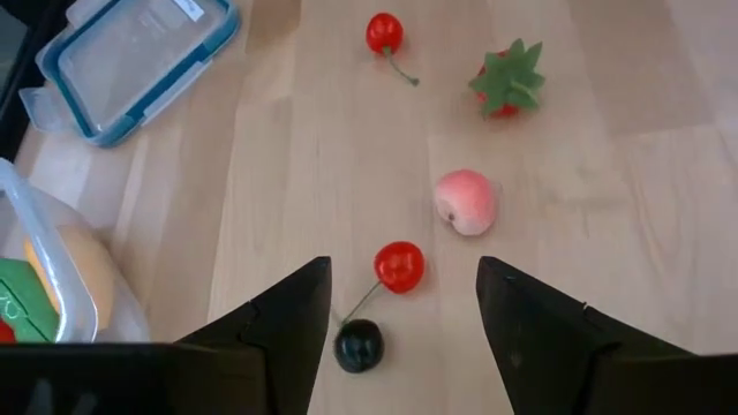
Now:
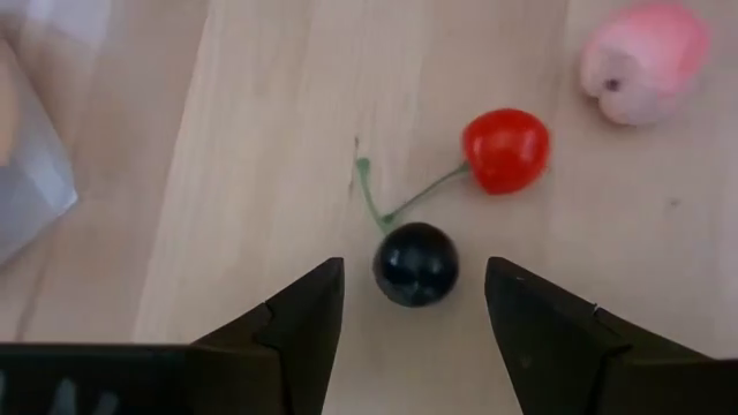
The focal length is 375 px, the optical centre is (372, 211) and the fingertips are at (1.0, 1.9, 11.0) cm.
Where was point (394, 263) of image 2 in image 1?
[344, 347]
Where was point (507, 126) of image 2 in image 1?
[396, 252]
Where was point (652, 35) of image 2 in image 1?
[453, 190]
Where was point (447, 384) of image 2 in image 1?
out of view
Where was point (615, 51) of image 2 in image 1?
[442, 199]
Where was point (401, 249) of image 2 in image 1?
[347, 338]
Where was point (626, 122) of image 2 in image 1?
[467, 234]
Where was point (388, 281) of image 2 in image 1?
[342, 360]
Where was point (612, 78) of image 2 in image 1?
[449, 213]
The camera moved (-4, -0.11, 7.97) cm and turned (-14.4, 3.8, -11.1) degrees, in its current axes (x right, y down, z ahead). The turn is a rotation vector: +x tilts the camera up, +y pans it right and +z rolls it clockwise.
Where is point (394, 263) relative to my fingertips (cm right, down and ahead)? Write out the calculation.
In image 1: (344, 347)
Lens distortion: small
Without the rotation = (344, 347) rotated by (14.4, -3.8, 11.1) degrees = (305, 239)
Shift in x = 305 − 394 = -89 px
Pixels from centre = 305 − 372 = -67 px
Depth = (focal length × move right − pixels from centre × move ahead) / shift = (375 × (-4) − (-67) × 7.97) / (-89) = (-1500 − (-533.99)) / (-89) = -966.01 / (-89) = 10.9 cm
Right of the camera = (x − centre x) × depth / focal length = (394 − 372) × 10.9 / 375 = 0.6 cm
Down from the camera = (y − centre y) × depth / focal length = (263 − 211) × 10.9 / 375 = 1.5 cm
From the fingertips = (right, down, depth) − fingertips = (0.6, 1.5, 10.9) − (1.0, 1.9, 11.0) = (-0.4, -0.4, -0.1) cm
If I closed now, would that point be between the fingertips? yes
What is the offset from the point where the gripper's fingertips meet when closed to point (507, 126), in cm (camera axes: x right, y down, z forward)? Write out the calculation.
In image 1: (396, 252)
Lens distortion: small
Without the rotation = (396, 252) rotated by (14.4, -3.8, 11.1) degrees = (372, 159)
Shift in x = 372 − 507 = -135 px
Pixels from centre = 372 − 372 = 0 px
Depth = (focal length × move right − pixels from centre × move ahead) / shift = (375 × (-4) − 0 × 7.97) / (-135) = (-1500 − 0) / (-135) = -1500 / (-135) = 11.1 cm
Right of the camera = (x − centre x) × depth / focal length = (507 − 372) × 11.1 / 375 = 4.0 cm
Down from the camera = (y − centre y) × depth / focal length = (126 − 211) × 11.1 / 375 = -2.5 cm
From the fingertips = (right, down, depth) − fingertips = (4.0, -2.5, 11.1) − (1.0, 1.9, 11.0) = (3.0, -4.4, 0.1) cm
If I closed now, would that point be between the fingertips? no
